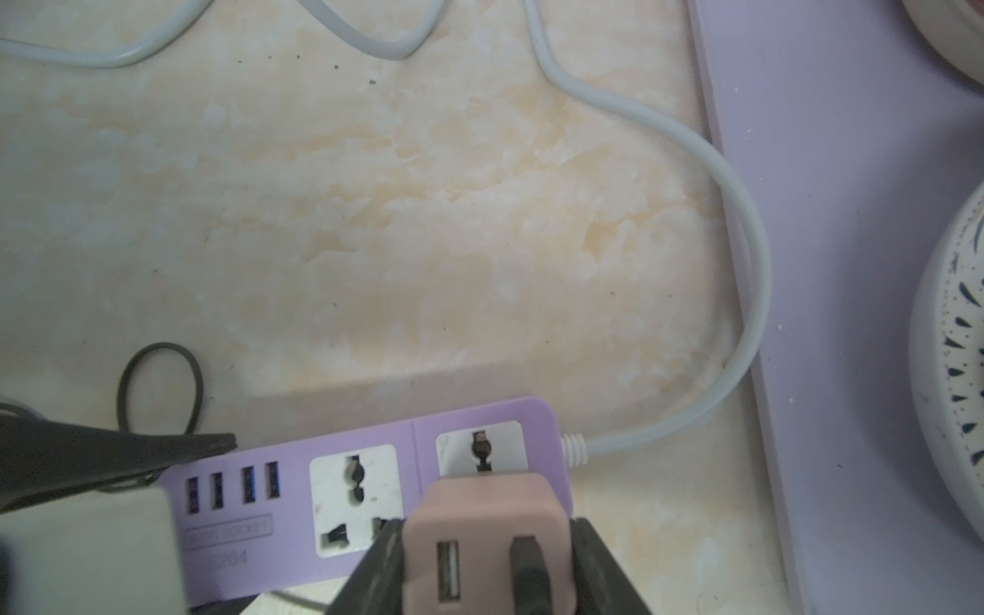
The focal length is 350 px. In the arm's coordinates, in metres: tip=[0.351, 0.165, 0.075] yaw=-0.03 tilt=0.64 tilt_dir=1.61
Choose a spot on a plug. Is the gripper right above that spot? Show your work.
Plug: pixel (487, 530)
Going straight down, the gripper lands at: (489, 513)
Gap right in the image ~ 0.001 m
Gap up in the image ~ 0.003 m
Image right, in the arm's axes = (cos(yaw), sin(yaw)) = (cos(-0.03), sin(-0.03)) = (1.000, -0.030)
Image up, in the arm's axes = (-sin(yaw), cos(yaw)) = (0.030, 1.000)
Move = gap right * image right + gap up * image up = 0.001 * (1.000, -0.030) + 0.003 * (0.030, 1.000) = (0.001, 0.003) m
Goal = tip + move = (0.351, 0.165) + (0.001, 0.003) = (0.352, 0.168) m
Distance to move = sqrt(0.001**2 + 0.003**2) = 0.003 m
Lined up (within 0.02 m)? 0.003 < 0.02, so yes
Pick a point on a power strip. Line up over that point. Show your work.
Power strip: pixel (282, 511)
Going straight down, the gripper lands at: (489, 513)
Gap right in the image ~ -0.072 m
Gap up in the image ~ -0.008 m
Image right, in the arm's axes = (cos(yaw), sin(yaw)) = (cos(-0.03), sin(-0.03)) = (1.000, -0.030)
Image up, in the arm's axes = (-sin(yaw), cos(yaw)) = (0.030, 1.000)
Move = gap right * image right + gap up * image up = -0.072 * (1.000, -0.030) + (-0.008) * (0.030, 1.000) = (-0.072, -0.006) m
Goal = tip + move = (0.351, 0.165) + (-0.072, -0.006) = (0.279, 0.159) m
Distance to move = sqrt((-0.072)**2 + (-0.006)**2) = 0.072 m
Lined up to begin with (within 0.02 m)? 0.072 >= 0.02, so no
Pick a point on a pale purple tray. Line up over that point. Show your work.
Pale purple tray: pixel (848, 124)
Going straight down, the gripper lands at: (489, 513)
Gap right in the image ~ 0.174 m
Gap up in the image ~ 0.151 m
Image right, in the arm's axes = (cos(yaw), sin(yaw)) = (cos(-0.03), sin(-0.03)) = (1.000, -0.030)
Image up, in the arm's axes = (-sin(yaw), cos(yaw)) = (0.030, 1.000)
Move = gap right * image right + gap up * image up = 0.174 * (1.000, -0.030) + 0.151 * (0.030, 1.000) = (0.179, 0.146) m
Goal = tip + move = (0.351, 0.165) + (0.179, 0.146) = (0.530, 0.311) m
Distance to move = sqrt(0.179**2 + 0.146**2) = 0.231 m
Lined up to begin with (within 0.02 m)? 0.231 >= 0.02, so no
